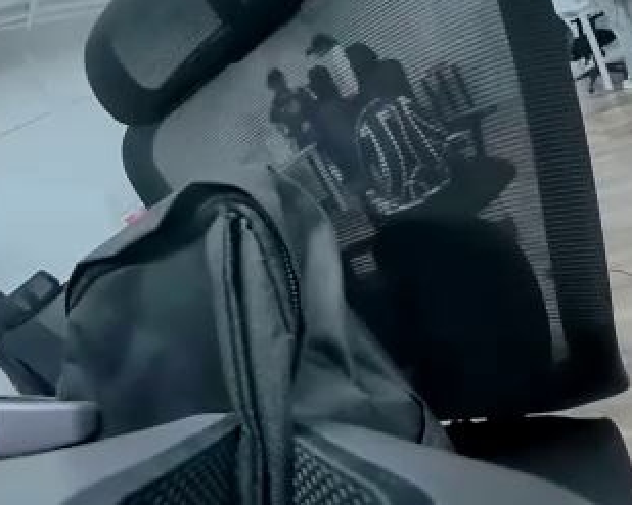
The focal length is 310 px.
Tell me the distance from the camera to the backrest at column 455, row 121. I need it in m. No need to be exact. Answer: Maybe 0.25 m.
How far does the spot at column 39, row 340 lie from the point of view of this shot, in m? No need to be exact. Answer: The depth is 1.22 m.
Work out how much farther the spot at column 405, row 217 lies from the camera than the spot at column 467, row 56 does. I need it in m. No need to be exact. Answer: Around 0.07 m deeper.
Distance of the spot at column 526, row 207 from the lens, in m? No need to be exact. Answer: Somewhere near 0.24 m.
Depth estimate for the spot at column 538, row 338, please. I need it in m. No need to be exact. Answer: It's 0.29 m away.
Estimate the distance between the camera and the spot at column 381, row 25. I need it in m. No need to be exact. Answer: I'd say 0.24 m.
